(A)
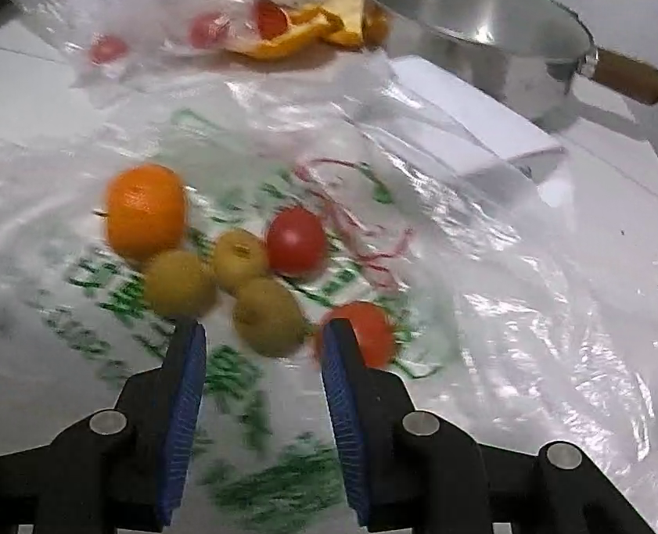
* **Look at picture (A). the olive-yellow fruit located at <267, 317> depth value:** 0.163 m
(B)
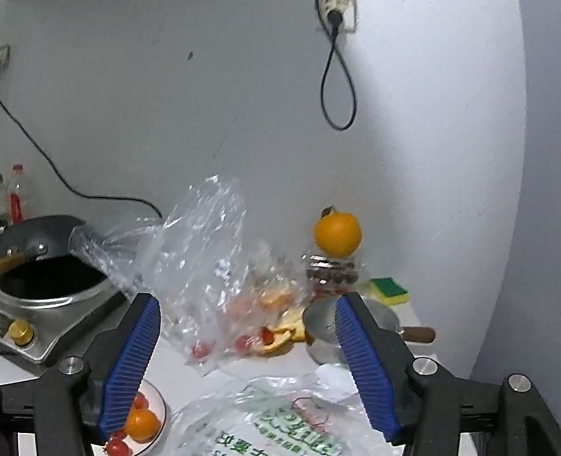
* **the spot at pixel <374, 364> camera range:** 0.082 m
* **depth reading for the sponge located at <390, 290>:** 0.761 m
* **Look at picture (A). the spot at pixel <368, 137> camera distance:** 0.179 m
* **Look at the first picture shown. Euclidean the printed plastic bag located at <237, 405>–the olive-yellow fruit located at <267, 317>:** 0.033 m
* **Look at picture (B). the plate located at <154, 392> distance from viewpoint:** 0.407 m
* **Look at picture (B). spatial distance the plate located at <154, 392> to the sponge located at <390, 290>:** 0.553 m
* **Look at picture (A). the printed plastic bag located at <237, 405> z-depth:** 0.161 m
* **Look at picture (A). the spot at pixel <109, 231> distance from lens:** 0.174 m
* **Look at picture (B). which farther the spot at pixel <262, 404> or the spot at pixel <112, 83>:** the spot at pixel <112, 83>
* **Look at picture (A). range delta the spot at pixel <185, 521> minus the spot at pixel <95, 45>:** -0.142 m
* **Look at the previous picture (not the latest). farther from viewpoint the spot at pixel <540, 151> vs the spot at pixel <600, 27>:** the spot at pixel <600, 27>
